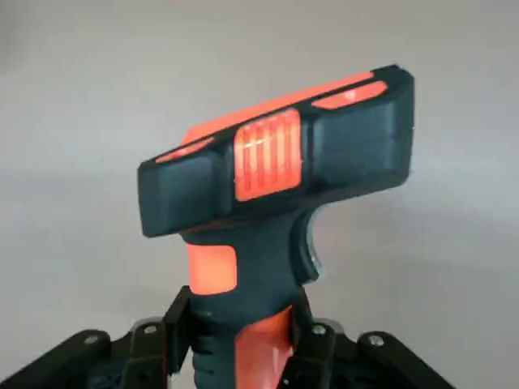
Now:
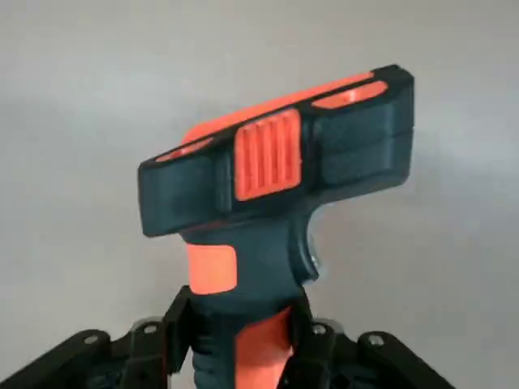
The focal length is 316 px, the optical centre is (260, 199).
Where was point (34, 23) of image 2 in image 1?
[58, 90]
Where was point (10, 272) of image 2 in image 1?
[31, 252]
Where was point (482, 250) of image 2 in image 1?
[344, 220]
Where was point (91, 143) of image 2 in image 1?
[91, 161]
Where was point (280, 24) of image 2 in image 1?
[208, 86]
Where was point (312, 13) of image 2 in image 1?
[226, 80]
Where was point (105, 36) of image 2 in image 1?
[102, 95]
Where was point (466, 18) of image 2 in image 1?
[315, 81]
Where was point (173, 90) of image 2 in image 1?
[144, 127]
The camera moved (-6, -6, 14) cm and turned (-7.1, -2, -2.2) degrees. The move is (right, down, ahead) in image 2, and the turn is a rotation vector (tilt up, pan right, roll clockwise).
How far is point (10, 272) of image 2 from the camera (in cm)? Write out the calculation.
Match in image 1: (31, 252)
Lens distortion: small
Without the rotation = (31, 252) rotated by (7.1, 2, 2.2) degrees = (49, 203)
Parallax in y = 203 − 272 = -69 px
Pixels from centre = 203 − 199 = 4 px
Depth = (focal length × move down − pixels from centre × move ahead) ÷ parallax = (316 × (-6) − 4 × 14) ÷ (-69) = (-1896 − 56) ÷ (-69) = -1952 ÷ (-69) = 28.3 cm
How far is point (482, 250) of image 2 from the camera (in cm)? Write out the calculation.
Match in image 1: (344, 220)
Lens distortion: small
Without the rotation = (344, 220) rotated by (7.1, 2, 2.2) degrees = (356, 184)
Parallax in x = 356 − 482 = -126 px
Pixels from centre = 356 − 260 = 96 px
Depth = (focal length × move right − pixels from centre × move ahead) ÷ parallax = (316 × (-6) − 96 × 14) ÷ (-126) = (-1896 − 1344) ÷ (-126) = -3240 ÷ (-126) = 25.7 cm
